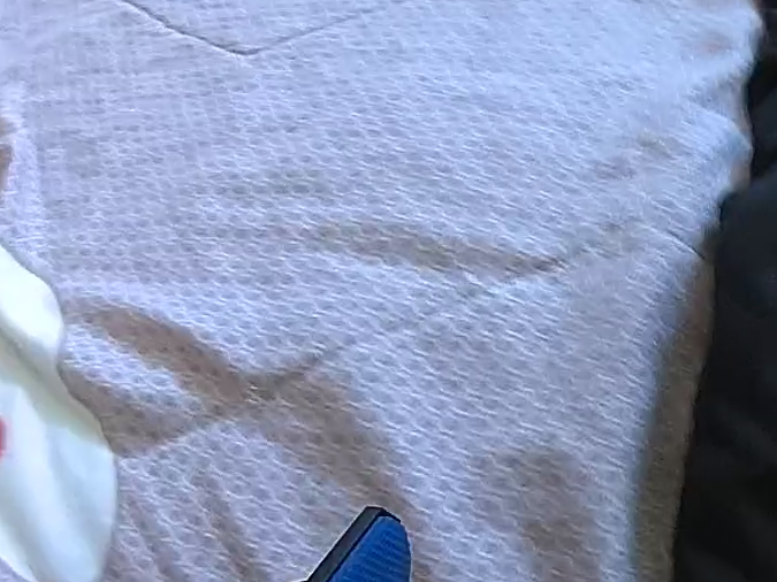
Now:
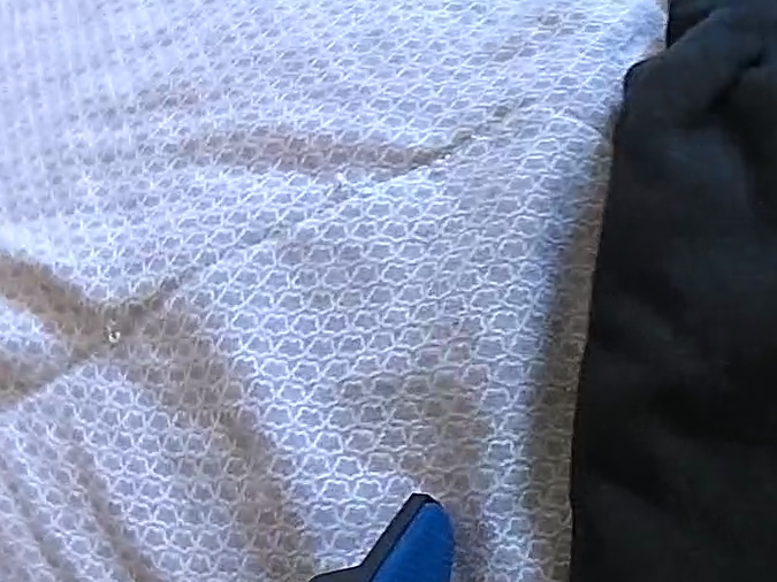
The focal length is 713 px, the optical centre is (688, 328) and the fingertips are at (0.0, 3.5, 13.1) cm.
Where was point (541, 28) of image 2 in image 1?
[642, 150]
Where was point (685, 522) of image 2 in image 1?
out of view
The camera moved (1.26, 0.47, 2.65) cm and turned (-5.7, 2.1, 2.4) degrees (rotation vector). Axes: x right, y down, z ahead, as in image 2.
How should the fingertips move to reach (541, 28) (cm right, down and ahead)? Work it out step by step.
Match in image 1: (642, 150)
Lens distortion: too large to triangulate
Estimated depth ≈ 15.4 cm
Right of the camera ≈ -3.4 cm
Down from the camera ≈ -7.0 cm
Offset = (right, down, depth) - fingertips = (-3.4, -7.0, 15.4) - (0.0, 3.5, 13.1) = (-3.4, -10.5, 2.3) cm
Between the fingers? no
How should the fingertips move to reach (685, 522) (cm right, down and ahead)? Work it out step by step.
Match in image 1: out of view, so can't triangulate
Estimated depth ≈ 11.5 cm
Right of the camera = (x - centre x) × depth / focal length = (685 - 688) × 11.5 / 713 = 0.0 cm
Down from the camera = (y - centre y) × depth / focal length = (522 - 328) × 11.5 / 713 = 3.1 cm
Offset = (right, down, depth) - fingertips = (0.0, 3.1, 11.5) - (0.0, 3.5, 13.1) = (0.0, -0.4, -1.6) cm
Between the fingers? yes
